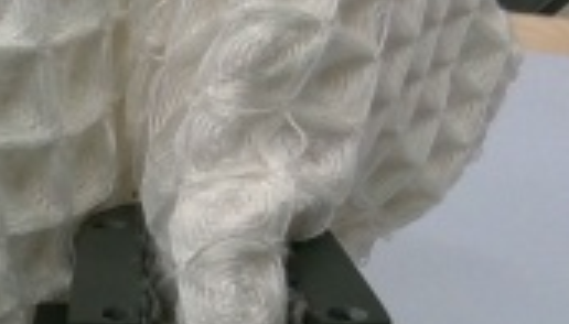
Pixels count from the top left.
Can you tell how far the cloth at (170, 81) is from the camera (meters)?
0.094 meters
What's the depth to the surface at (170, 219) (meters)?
0.088 meters
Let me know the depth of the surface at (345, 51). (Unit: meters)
0.096 meters
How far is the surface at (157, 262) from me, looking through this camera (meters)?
0.089 meters
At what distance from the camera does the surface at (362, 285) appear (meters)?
0.085 meters
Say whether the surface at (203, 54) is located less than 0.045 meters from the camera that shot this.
No
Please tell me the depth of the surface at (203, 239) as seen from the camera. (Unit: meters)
0.083 meters
